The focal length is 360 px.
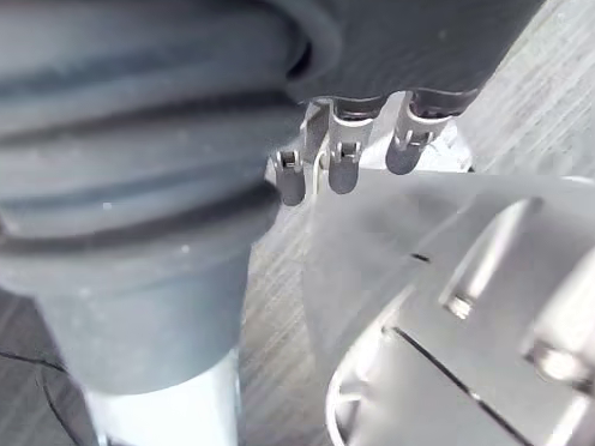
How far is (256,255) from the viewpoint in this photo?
2.065 ft

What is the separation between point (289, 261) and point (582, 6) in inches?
21.79

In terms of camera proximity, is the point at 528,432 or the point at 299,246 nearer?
the point at 528,432

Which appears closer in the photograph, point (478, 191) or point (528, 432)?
point (528, 432)

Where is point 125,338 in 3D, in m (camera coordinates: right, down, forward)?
(-0.028, 0.019, 0.057)

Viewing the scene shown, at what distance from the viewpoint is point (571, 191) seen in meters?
0.141

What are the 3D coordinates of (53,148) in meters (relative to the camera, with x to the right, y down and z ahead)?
(-0.031, -0.010, 0.044)

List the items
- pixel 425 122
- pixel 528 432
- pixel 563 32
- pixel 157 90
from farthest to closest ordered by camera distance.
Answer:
1. pixel 563 32
2. pixel 425 122
3. pixel 528 432
4. pixel 157 90

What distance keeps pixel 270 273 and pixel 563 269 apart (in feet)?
1.772

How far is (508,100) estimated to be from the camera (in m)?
0.572

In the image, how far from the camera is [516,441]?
0.352 ft

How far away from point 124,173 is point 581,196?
0.149 metres

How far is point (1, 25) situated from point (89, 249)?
0.094 ft

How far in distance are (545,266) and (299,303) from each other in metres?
0.551

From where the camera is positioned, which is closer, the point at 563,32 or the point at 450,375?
the point at 450,375

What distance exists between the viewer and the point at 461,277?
147mm

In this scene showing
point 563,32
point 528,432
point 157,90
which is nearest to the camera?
point 157,90

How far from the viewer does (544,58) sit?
559 millimetres

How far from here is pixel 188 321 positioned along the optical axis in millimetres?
60

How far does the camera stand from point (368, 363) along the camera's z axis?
16.2cm

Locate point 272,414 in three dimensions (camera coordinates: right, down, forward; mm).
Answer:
(-49, 380, 712)

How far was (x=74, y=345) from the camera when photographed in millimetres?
58

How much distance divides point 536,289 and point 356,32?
0.100 m
